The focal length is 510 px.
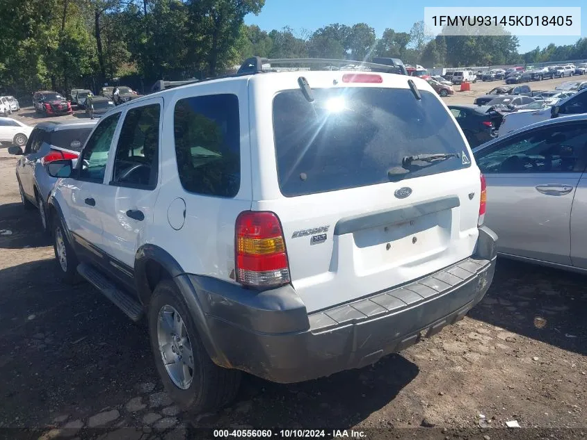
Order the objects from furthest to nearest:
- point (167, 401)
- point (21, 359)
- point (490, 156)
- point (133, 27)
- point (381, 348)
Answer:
point (133, 27) → point (490, 156) → point (21, 359) → point (167, 401) → point (381, 348)

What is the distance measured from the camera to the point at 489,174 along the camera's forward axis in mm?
4966

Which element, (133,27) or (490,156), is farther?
(133,27)

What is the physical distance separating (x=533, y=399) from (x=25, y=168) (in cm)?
825

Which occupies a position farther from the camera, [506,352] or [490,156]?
[490,156]

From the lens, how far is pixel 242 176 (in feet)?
8.30

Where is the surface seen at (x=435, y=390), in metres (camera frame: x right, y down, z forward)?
(0.92, 1.10, 3.29)

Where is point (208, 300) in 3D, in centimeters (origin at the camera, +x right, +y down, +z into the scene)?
(-44, 42, 264)

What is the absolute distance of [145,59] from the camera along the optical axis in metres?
48.8

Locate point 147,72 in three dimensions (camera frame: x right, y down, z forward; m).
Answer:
(-14.25, -14.41, 49.65)

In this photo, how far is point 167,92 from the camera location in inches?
131

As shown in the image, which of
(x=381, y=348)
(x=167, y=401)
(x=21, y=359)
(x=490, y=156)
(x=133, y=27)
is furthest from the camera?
(x=133, y=27)

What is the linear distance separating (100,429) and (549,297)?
12.7 feet

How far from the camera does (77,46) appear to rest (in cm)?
4867

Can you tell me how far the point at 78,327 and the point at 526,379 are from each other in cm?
360

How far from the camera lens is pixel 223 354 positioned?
264 cm

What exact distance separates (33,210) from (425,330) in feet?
29.0

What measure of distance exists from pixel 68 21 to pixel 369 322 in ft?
185

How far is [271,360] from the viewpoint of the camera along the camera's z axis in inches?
97.7

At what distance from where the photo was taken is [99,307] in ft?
15.9

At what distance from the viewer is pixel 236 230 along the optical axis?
2.50 m

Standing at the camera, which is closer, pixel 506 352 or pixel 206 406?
pixel 206 406

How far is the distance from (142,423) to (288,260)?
148 cm
